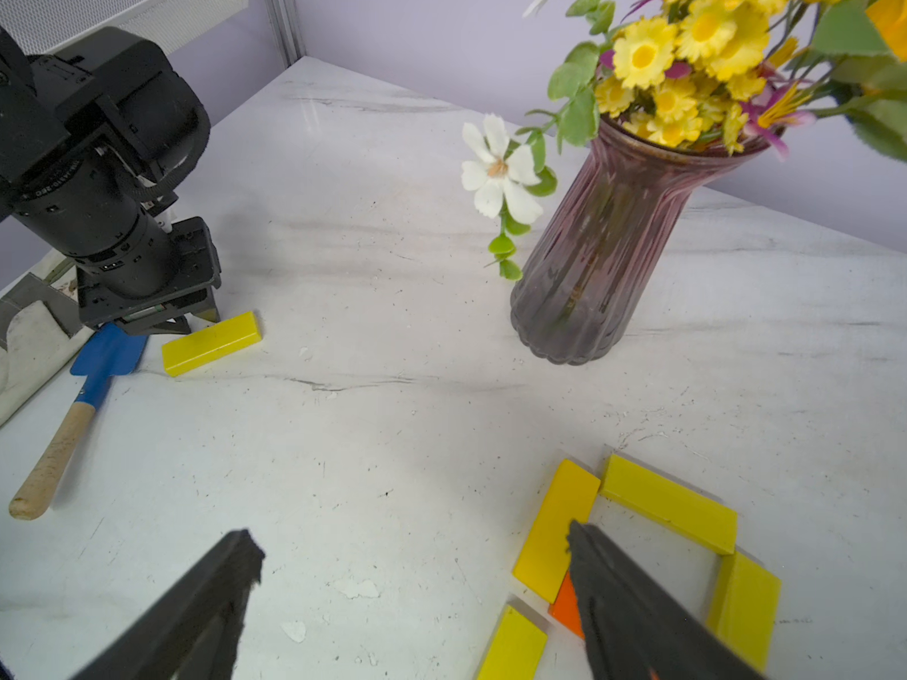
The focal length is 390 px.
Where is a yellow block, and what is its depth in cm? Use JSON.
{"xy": [541, 567], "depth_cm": 27.2}
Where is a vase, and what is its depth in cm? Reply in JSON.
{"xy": [591, 264], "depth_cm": 28.2}
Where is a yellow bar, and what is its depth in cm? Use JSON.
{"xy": [518, 643], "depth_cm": 25.6}
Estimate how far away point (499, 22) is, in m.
0.50
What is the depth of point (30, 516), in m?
0.29
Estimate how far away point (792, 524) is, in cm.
29.6
